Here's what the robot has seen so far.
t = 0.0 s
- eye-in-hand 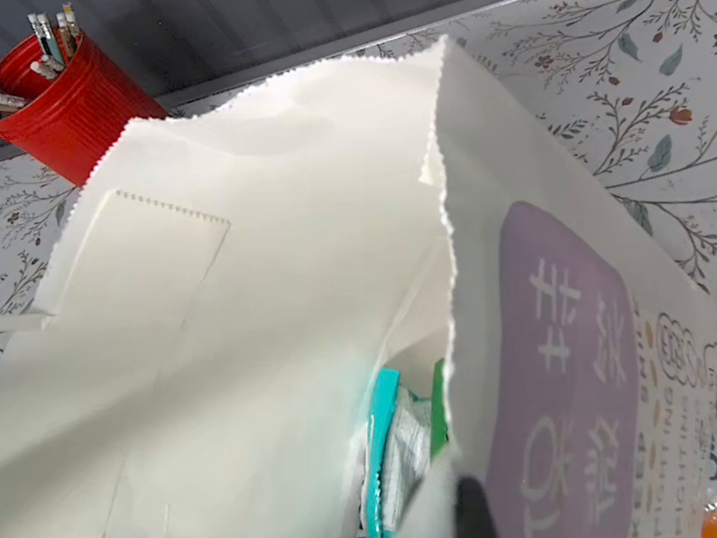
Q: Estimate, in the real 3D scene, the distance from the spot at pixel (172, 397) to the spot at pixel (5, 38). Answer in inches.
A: Approximately 24.2 in
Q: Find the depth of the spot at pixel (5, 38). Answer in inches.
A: Approximately 27.6 in
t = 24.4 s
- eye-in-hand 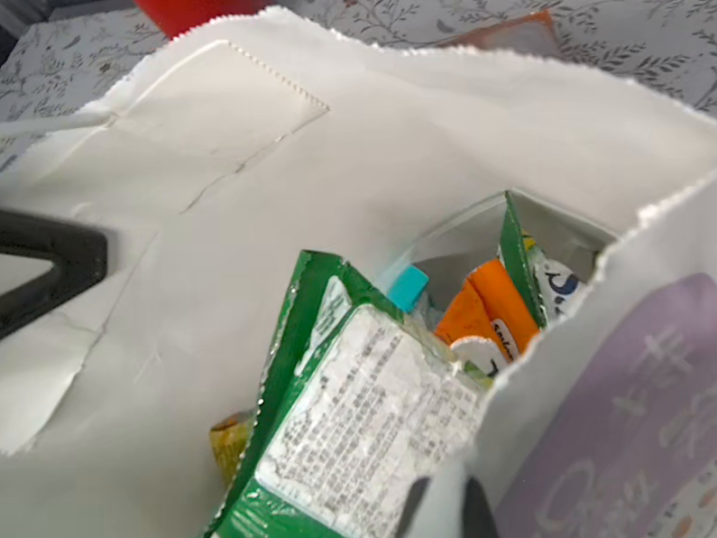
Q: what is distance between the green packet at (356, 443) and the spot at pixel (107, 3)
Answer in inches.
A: Approximately 31.3 in
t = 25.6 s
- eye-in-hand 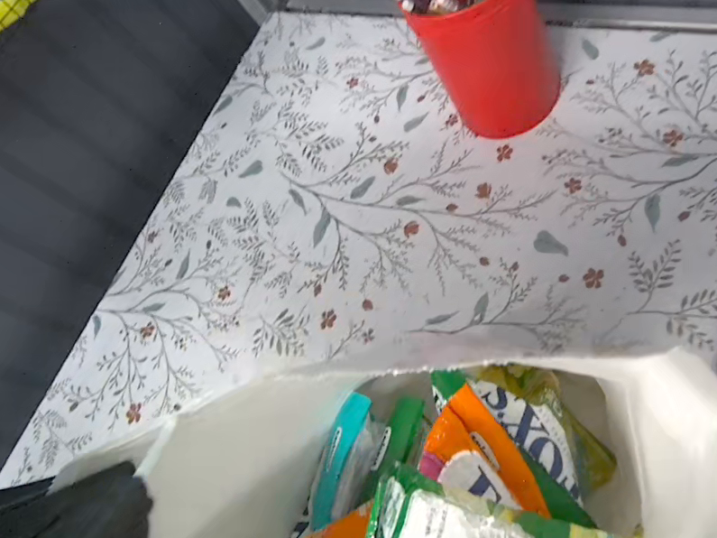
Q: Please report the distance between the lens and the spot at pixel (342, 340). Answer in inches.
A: Approximately 21.7 in
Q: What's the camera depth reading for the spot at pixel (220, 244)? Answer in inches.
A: Approximately 26.2 in
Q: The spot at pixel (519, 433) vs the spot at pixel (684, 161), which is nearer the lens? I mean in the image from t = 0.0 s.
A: The spot at pixel (519, 433)
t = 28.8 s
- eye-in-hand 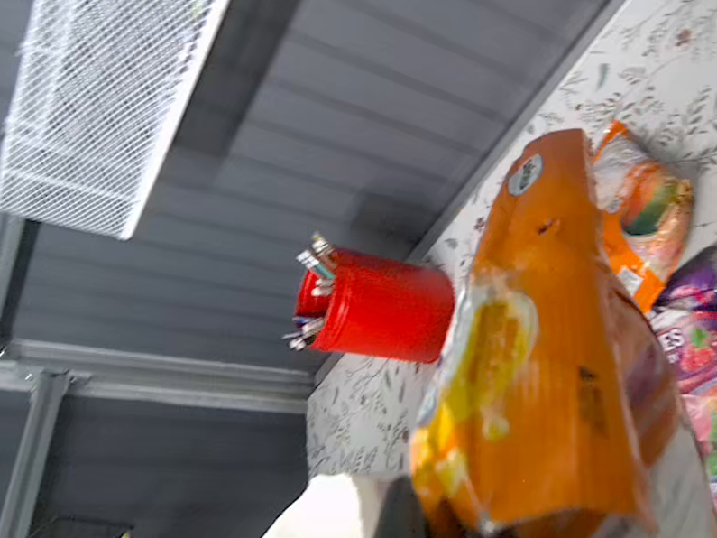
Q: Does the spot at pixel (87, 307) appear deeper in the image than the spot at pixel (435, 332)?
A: Yes
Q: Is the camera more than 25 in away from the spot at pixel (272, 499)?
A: Yes
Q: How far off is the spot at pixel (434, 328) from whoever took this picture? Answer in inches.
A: Approximately 27.7 in
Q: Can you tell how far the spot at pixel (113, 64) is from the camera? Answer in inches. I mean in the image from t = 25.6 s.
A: Approximately 27.5 in
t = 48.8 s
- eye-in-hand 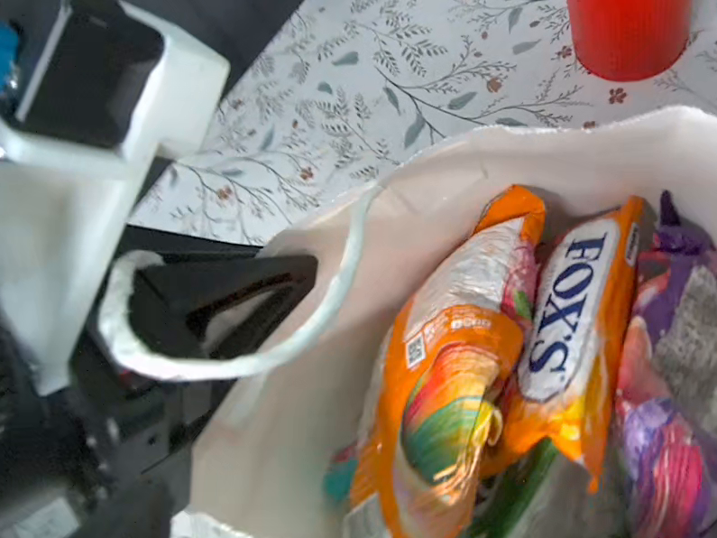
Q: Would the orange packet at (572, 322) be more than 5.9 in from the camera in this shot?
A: Yes
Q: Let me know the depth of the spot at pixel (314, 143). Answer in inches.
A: Approximately 24.4 in
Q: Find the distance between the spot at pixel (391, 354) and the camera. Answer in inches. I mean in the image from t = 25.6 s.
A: Approximately 20.6 in
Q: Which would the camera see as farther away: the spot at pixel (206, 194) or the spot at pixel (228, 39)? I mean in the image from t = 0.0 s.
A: The spot at pixel (228, 39)
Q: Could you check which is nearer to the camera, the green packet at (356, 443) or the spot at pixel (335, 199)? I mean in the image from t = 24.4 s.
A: The green packet at (356, 443)
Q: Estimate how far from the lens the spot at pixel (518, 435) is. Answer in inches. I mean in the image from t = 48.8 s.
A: Approximately 9.6 in
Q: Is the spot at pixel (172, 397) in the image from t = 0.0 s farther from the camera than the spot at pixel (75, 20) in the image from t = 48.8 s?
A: Yes
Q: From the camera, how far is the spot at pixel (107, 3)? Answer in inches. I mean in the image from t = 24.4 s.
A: Approximately 32.0 in
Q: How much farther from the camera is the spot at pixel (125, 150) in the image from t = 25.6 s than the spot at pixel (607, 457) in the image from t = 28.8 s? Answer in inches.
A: 26.2 in
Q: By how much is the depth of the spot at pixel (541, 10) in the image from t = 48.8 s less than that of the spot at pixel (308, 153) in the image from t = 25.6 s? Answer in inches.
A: 3.5 in
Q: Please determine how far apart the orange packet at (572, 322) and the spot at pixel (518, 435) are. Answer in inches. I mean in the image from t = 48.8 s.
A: Approximately 1.8 in
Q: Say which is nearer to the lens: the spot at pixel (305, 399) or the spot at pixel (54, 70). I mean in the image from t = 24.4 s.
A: The spot at pixel (305, 399)
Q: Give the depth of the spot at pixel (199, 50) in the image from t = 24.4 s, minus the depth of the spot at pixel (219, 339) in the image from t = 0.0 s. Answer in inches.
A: -3.0 in
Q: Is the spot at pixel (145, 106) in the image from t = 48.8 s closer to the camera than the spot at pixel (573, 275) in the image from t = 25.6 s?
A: Yes
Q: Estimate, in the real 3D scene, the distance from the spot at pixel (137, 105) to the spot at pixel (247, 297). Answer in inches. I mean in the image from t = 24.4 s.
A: Approximately 3.5 in
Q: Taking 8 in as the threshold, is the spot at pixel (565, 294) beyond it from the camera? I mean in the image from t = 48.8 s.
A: Yes
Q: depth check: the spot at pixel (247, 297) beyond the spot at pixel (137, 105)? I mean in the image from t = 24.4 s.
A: Yes
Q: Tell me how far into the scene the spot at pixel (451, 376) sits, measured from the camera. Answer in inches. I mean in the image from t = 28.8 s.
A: Approximately 3.4 in
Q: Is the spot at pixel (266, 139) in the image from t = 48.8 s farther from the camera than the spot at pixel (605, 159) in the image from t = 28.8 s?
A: Yes
